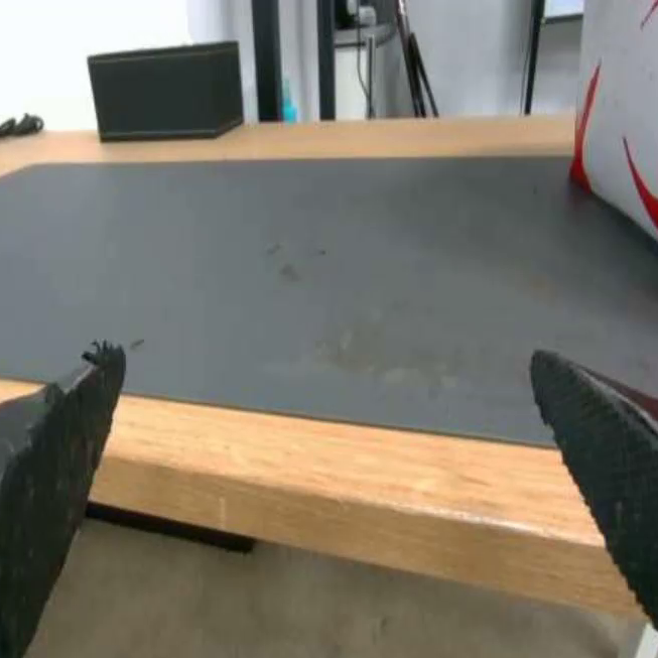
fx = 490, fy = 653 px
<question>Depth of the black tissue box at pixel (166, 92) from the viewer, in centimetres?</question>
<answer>The black tissue box at pixel (166, 92) sits about 72 centimetres away.</answer>
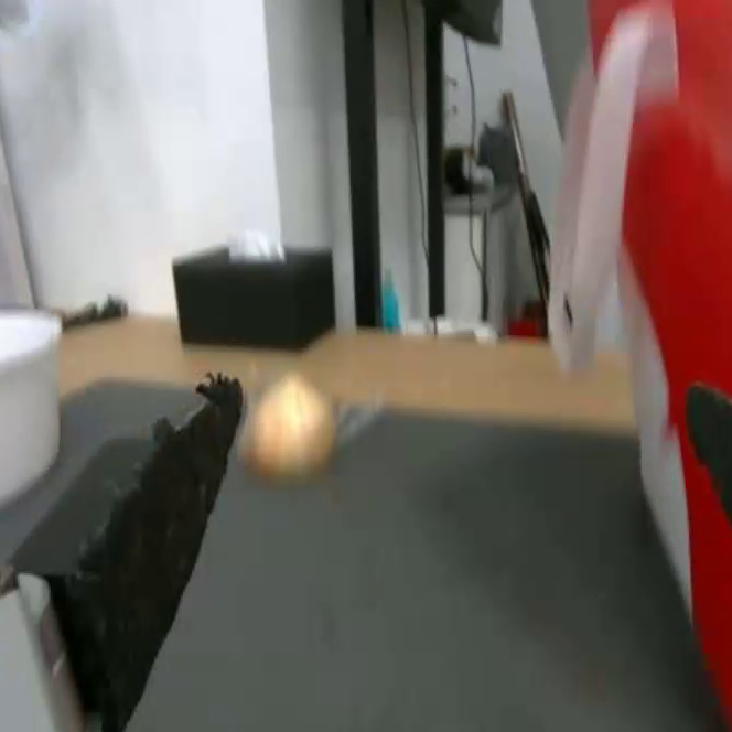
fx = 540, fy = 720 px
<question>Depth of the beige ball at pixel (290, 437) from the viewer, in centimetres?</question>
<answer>The beige ball at pixel (290, 437) sits about 45 centimetres away.</answer>
